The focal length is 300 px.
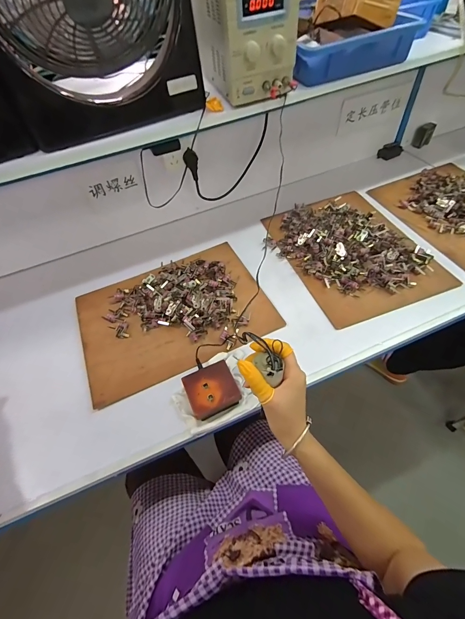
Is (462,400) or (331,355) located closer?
(331,355)

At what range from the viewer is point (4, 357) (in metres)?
0.619

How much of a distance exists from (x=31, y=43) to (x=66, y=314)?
46.9 cm

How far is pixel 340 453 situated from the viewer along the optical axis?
1.414 meters

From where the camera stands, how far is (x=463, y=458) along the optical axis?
112.0 cm

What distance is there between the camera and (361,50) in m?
0.551

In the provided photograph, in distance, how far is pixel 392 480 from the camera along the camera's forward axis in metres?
1.215

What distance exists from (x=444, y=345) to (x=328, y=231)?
700mm

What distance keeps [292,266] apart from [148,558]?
0.631 meters

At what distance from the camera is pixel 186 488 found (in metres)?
0.615

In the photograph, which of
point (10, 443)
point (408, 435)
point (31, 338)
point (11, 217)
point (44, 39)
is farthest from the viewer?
point (408, 435)

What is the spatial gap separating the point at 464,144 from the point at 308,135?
67.0 cm

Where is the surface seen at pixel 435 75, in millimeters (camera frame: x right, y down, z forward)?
(635, -736, 941)

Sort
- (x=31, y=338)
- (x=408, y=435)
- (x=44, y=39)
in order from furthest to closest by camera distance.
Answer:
(x=408, y=435)
(x=31, y=338)
(x=44, y=39)

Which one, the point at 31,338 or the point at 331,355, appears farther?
the point at 31,338

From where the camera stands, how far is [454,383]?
134.5 centimetres

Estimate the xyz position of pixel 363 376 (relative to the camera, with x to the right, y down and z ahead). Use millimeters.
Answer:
(607, 312, 1387)

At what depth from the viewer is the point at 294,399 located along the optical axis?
35.1 cm

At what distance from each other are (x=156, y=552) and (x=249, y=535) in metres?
0.203

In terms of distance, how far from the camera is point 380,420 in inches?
51.18

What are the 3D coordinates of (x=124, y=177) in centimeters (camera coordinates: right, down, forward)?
(-26.4, -32.3, 73.3)

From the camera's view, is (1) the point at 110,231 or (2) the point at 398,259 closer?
(2) the point at 398,259

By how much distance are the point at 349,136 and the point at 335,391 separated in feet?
3.638
